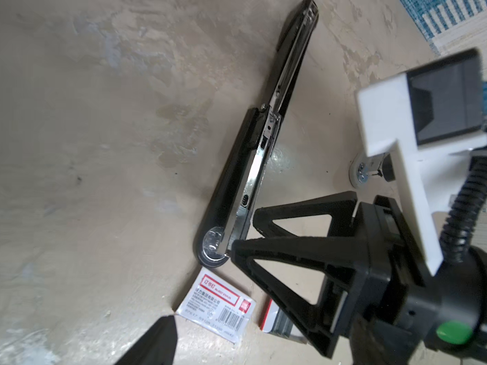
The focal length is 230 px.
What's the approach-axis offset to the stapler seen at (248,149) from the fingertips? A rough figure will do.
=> Roughly 16 cm
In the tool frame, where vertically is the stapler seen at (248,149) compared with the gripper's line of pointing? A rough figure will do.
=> 3 cm up
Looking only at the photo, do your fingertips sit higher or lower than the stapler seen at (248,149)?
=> Lower
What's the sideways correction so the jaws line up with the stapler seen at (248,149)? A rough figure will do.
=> 1 cm left
